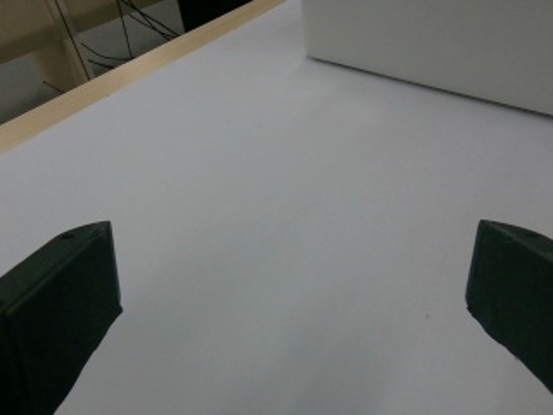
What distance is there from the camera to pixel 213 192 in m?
0.272

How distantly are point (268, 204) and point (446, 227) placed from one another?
115 mm

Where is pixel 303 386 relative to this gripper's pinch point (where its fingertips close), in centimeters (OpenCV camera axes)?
(0.7, 7.6, 6.1)

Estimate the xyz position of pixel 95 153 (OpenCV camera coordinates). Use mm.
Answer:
(-155, -47, 315)

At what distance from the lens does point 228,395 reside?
173mm

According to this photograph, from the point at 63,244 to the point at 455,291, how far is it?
0.196m

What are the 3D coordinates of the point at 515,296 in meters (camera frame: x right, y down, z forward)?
(0.053, 0.020, 0.084)

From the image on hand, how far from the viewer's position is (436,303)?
0.663 ft

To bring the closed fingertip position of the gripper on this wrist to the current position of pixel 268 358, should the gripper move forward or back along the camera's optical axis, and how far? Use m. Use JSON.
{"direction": "forward", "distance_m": 0.071}

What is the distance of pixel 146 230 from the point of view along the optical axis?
0.815ft

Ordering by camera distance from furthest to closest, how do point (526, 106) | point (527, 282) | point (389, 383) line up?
1. point (526, 106)
2. point (389, 383)
3. point (527, 282)

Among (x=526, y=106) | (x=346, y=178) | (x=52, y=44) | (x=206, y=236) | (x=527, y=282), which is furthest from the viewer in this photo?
(x=52, y=44)

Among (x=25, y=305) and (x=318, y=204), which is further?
(x=318, y=204)

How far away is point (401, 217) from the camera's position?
0.247 m

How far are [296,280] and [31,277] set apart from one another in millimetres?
163

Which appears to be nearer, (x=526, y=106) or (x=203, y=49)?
(x=526, y=106)

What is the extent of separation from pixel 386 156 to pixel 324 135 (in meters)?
0.054

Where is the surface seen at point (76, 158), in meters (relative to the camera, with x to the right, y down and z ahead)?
(-0.170, -0.042, 0.311)

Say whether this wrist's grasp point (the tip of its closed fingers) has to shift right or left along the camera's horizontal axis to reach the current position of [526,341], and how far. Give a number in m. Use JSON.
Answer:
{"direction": "right", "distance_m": 0.048}

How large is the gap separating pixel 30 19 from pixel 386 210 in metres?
1.632

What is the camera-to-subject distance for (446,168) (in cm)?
27.8

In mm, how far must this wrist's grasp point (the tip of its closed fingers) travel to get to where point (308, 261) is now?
115

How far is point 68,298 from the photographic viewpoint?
2.79 inches

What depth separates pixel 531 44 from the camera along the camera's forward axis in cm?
27.9

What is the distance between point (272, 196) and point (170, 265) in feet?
0.278

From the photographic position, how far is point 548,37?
27.0 centimetres

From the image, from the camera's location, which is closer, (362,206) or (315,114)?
(362,206)
